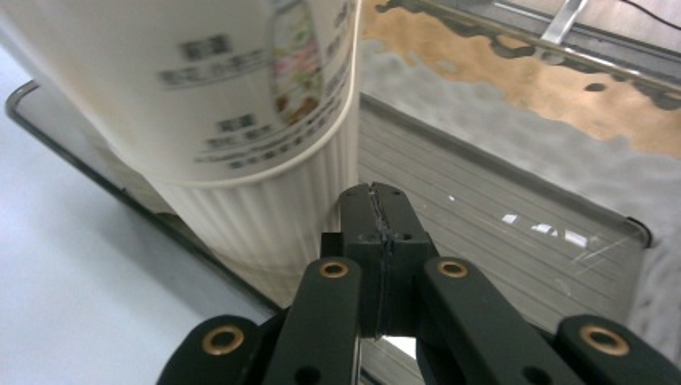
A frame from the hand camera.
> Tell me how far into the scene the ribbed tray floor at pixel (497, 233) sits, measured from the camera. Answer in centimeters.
Maybe 18.4 cm.
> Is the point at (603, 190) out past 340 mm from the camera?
No.
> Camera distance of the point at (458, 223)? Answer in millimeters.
Approximately 187 mm.
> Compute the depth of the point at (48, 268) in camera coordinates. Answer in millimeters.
Approximately 181 mm.
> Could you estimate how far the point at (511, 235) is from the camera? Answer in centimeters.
The point at (511, 235) sits about 18.3 cm away.
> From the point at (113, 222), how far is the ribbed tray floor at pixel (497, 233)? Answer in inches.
Roughly 8.3 in in a straight line.
